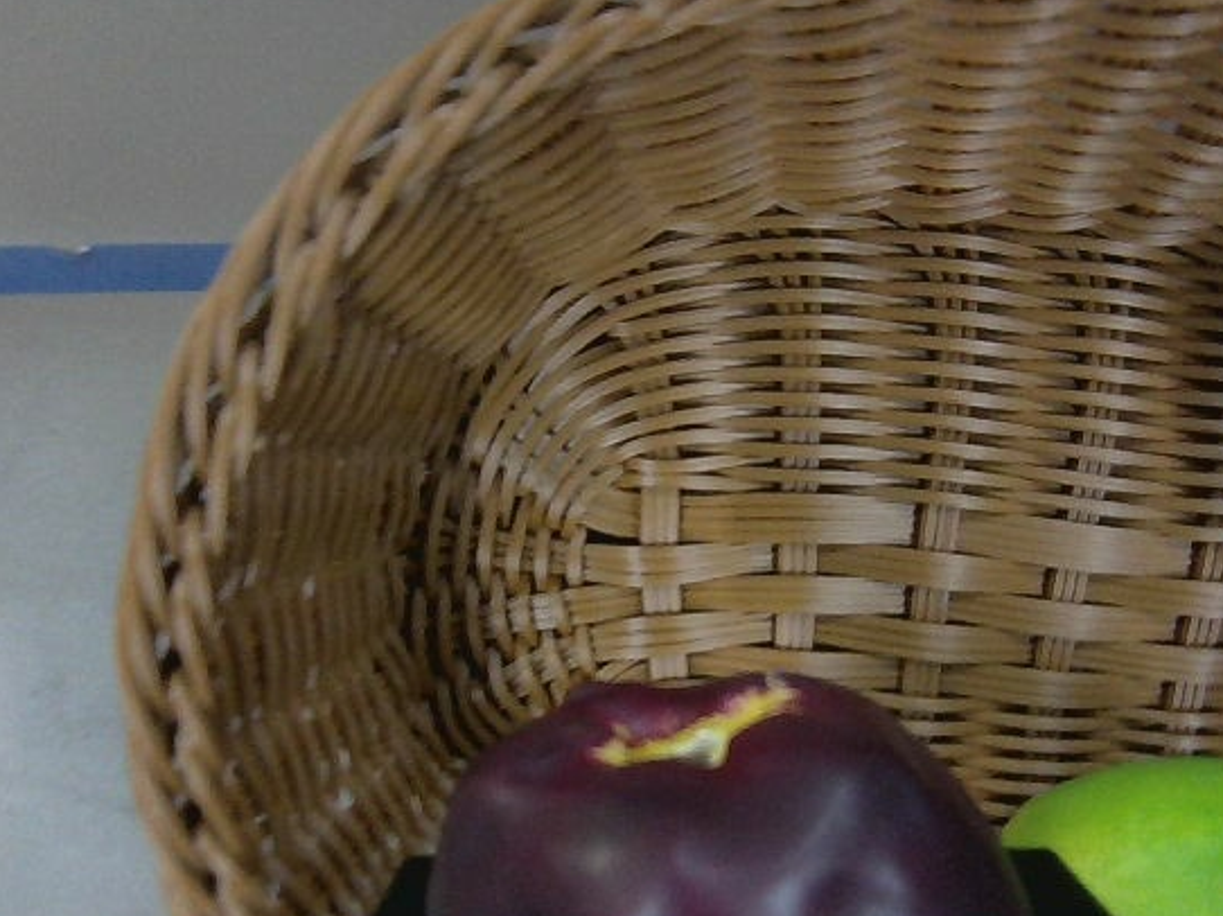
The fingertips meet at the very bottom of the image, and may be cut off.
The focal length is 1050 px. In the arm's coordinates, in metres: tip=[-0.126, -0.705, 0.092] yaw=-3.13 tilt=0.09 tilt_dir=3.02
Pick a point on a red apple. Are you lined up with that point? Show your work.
Red apple: at (723, 865)
Going straight down, the gripper lands at: (670, 724)
Gap right in the picture ≈ -0.005 m (measured in the arm's xy plane; from this camera angle, the point appears right of the landing spot)
Gap up in the picture ≈ 0.022 m (measured in the arm's xy plane; from this camera angle, the point appears below the landing spot)
Picture right, in the arm's axes = (cos(yaw), sin(yaw)) = (cos(-3.13), sin(-3.13)) = (-1.000, -0.012)
Picture up, in the arm's axes = (-sin(yaw), cos(yaw)) = (0.012, -1.000)
Move = gap right × picture right + gap up × picture up = -0.005 × (-1.000, -0.012) + 0.022 × (0.012, -1.000) = (0.005, -0.022) m
Target = tip + move = (-0.126, -0.705) + (0.005, -0.022) = (-0.121, -0.727) m
Distance to move = √(0.005² + (-0.022)²) = 0.023 m
Lined up (within 0.02 m)? 0.023 ≥ 0.02, so no
